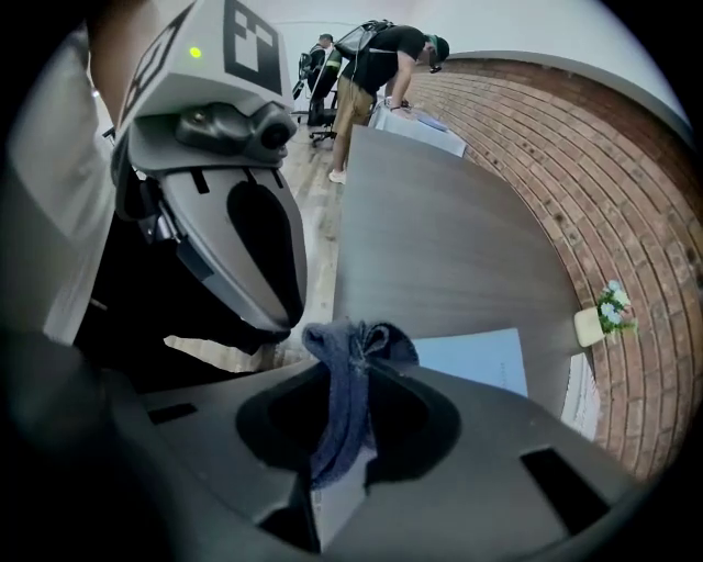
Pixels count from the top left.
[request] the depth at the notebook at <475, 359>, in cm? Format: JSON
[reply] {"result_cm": 15.1}
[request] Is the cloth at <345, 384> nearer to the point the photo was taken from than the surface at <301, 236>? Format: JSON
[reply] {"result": true}
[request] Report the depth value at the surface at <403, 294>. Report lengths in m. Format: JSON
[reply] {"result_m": 0.186}
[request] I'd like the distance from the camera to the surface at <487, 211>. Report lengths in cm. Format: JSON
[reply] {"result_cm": 33.5}
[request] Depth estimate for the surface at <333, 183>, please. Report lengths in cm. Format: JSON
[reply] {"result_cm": 155.3}
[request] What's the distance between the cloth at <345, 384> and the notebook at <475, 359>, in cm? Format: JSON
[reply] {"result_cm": 16.5}
